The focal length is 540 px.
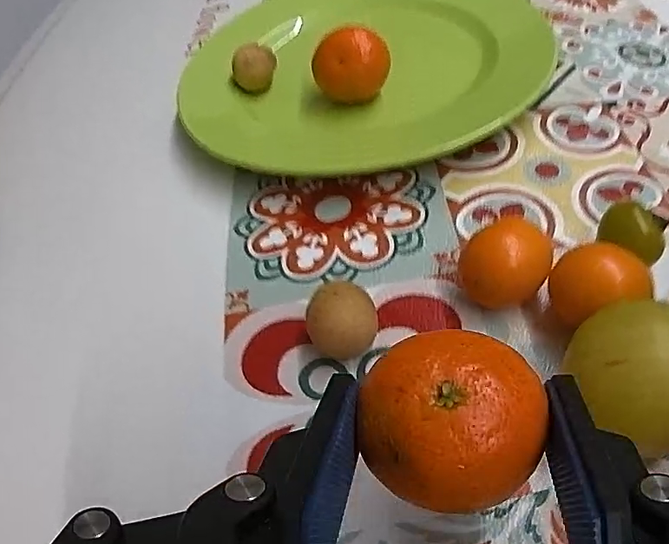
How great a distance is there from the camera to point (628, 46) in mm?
282

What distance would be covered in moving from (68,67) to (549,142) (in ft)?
1.344

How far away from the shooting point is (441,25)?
31.0 cm

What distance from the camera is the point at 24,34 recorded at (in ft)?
3.625

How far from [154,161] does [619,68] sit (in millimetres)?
279

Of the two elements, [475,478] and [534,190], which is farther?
[534,190]

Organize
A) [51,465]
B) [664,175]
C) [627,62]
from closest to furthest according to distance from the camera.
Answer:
[51,465]
[664,175]
[627,62]

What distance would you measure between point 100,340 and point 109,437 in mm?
48

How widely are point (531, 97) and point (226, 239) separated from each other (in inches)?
6.21

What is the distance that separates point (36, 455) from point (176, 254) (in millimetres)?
113

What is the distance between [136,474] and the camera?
0.182m

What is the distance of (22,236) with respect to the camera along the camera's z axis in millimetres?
282

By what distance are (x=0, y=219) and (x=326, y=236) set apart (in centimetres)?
23.0

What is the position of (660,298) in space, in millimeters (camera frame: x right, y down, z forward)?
(125, 11, 178)

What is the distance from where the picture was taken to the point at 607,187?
0.706 ft

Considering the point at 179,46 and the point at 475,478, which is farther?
the point at 179,46

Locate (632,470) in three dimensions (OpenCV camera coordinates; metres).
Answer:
(0.048, 0.034, 0.074)

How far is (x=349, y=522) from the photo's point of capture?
0.518 feet

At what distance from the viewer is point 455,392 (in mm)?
93

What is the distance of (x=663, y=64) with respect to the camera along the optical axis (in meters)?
0.266

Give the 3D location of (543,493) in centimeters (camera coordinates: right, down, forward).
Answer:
(6.3, 7.1, 14.9)

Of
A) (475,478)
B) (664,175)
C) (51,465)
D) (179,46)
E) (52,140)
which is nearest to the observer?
(475,478)

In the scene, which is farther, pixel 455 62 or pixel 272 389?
pixel 455 62
